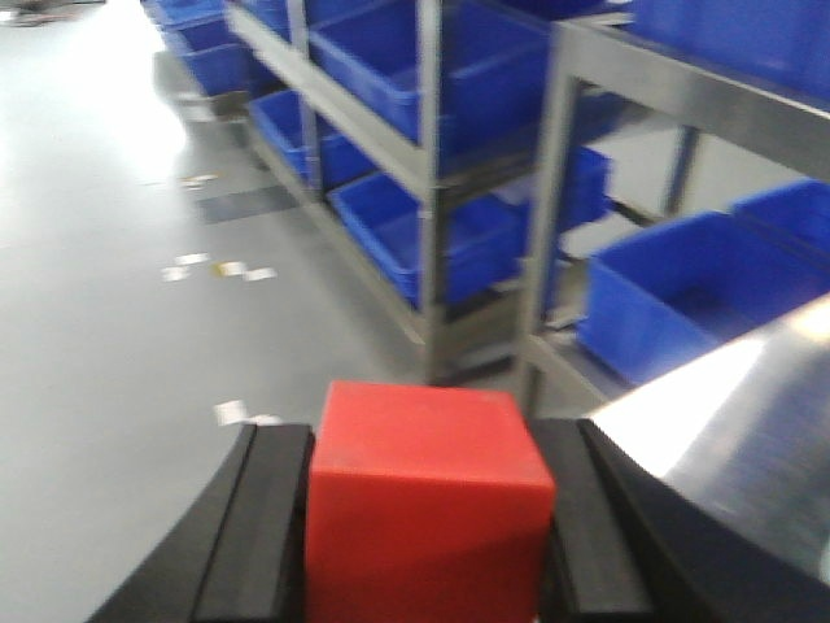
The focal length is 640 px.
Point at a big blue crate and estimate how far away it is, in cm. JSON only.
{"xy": [684, 286], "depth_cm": 114.4}
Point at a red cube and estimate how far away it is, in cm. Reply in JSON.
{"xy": [431, 487], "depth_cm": 8.6}
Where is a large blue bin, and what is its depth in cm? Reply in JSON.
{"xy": [367, 51], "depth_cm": 155.7}
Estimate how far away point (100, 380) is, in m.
1.488
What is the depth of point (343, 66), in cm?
141.2
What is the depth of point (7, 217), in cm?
205.4
